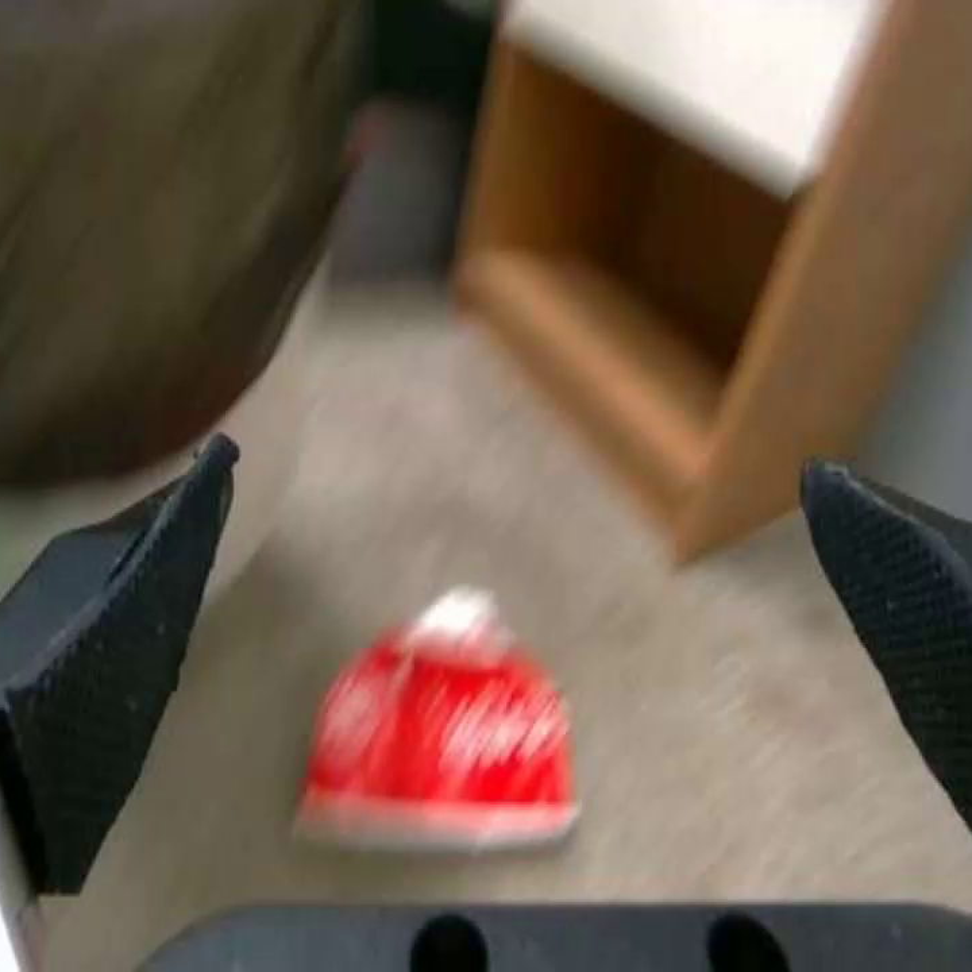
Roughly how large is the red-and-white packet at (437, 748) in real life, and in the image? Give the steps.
Physical size ≈ 15.5 cm
Opposite edges: (436, 846), (441, 599)
Apparent size = √((441 - 436)² + (846 - 599)²) = 247 px
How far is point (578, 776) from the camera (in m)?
0.420
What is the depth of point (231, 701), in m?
0.393
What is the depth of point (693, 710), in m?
0.492
